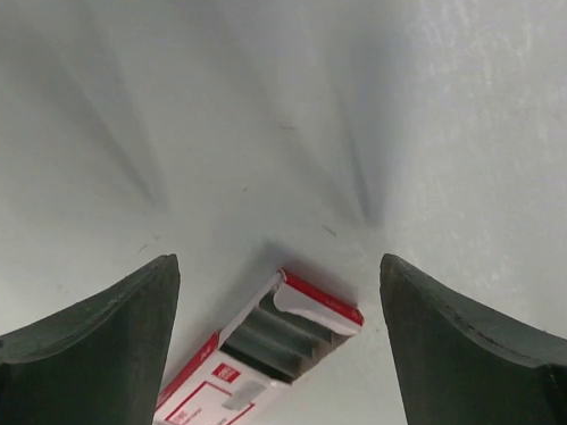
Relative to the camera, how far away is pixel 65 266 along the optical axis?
0.172 meters

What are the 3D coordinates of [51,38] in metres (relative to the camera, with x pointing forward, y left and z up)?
(0.122, 0.065, 0.049)

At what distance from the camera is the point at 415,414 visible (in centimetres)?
11.1

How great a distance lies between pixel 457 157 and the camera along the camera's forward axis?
13.6 centimetres

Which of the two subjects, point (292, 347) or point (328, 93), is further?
point (292, 347)

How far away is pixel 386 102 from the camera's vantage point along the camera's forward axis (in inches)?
5.02

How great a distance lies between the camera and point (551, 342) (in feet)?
0.248

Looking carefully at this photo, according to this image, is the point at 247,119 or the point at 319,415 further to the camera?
the point at 319,415

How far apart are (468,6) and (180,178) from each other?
0.318 feet

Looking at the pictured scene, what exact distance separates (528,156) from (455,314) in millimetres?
69

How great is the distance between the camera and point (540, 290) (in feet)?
0.542

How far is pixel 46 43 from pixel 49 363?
9.5 cm

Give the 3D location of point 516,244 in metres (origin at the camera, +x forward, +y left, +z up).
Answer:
(0.154, -0.081, -0.011)

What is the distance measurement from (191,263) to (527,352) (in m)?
0.122

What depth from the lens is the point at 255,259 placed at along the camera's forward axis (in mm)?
164

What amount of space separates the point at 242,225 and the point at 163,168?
0.033 m

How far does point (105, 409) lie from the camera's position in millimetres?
88

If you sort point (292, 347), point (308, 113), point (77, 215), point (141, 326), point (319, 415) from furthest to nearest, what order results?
point (319, 415) > point (292, 347) > point (77, 215) > point (308, 113) > point (141, 326)

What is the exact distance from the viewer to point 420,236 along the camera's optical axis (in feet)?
0.506

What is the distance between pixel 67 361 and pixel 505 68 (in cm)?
12.5

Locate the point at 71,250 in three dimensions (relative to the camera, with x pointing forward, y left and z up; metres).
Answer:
(0.167, 0.080, -0.014)

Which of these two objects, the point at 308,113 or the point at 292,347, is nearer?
the point at 308,113

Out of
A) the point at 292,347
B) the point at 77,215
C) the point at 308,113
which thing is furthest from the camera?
the point at 292,347
